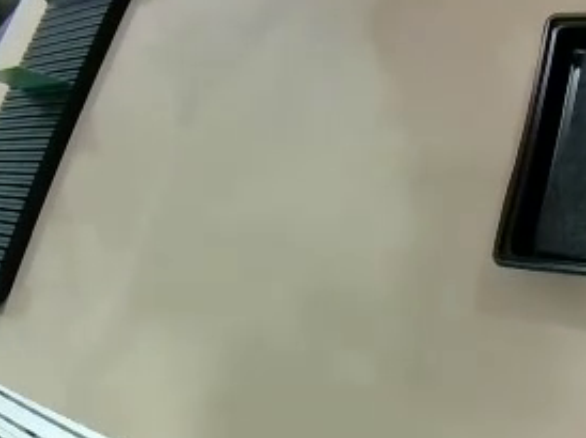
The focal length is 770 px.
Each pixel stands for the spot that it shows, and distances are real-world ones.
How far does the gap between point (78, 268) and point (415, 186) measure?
39.1 cm

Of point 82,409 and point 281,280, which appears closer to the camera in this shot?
point 281,280

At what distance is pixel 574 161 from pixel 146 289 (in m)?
0.405

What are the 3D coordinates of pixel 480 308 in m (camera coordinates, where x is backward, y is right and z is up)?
(-0.496, 0.124, -0.057)

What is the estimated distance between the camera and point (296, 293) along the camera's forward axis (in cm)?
59.5

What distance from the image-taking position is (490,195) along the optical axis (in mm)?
525

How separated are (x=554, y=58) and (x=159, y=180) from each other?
408 mm

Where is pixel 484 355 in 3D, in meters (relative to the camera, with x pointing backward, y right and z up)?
(-0.480, 0.124, -0.086)

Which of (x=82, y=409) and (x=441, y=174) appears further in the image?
(x=82, y=409)

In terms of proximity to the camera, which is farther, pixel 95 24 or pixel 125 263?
pixel 95 24

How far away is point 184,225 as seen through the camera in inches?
27.80

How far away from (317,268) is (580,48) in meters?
0.257

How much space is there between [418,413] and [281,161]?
263 millimetres

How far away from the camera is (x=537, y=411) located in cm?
44.3

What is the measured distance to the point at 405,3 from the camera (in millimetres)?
650

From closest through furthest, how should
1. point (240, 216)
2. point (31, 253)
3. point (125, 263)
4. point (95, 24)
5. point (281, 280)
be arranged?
point (281, 280), point (240, 216), point (125, 263), point (31, 253), point (95, 24)

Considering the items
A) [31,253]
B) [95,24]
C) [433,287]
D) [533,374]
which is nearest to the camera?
[533,374]

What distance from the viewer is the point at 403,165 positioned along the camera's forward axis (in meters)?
0.582

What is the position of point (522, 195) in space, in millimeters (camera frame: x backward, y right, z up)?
(-477, 146, 17)

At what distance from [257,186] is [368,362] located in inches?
8.14

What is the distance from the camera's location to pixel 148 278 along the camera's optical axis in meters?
0.708

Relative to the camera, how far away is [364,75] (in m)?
0.645

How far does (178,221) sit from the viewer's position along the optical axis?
2.346 feet
